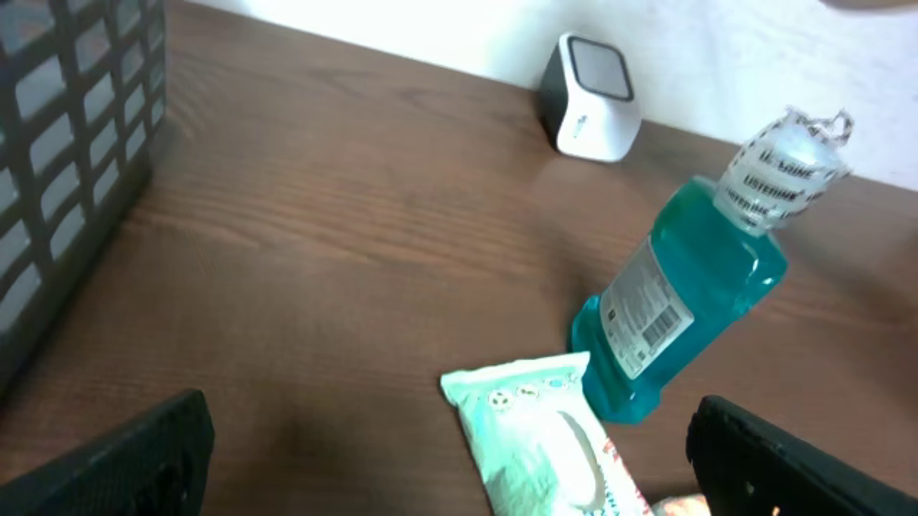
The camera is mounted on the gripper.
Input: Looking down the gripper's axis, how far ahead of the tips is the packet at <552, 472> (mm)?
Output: 71 millimeters.
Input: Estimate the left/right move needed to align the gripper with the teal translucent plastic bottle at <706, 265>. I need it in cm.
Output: 11.1 centimeters to the right.
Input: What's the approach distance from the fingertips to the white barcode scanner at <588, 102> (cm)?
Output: 40.7 centimeters.
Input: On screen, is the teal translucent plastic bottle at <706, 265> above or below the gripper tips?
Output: Above.
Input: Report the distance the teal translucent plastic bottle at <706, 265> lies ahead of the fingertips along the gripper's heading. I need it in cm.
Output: 11.7 centimeters.
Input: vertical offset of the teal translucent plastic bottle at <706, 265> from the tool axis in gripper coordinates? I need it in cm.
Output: 2.3 centimeters down.
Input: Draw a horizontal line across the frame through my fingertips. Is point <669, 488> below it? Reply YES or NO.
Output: YES.
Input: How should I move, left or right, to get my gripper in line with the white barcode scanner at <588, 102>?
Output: Right.
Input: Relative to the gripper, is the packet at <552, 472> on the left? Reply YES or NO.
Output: NO.
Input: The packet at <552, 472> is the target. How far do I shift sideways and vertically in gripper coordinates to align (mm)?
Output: 40 millimeters to the right, then 101 millimeters down.
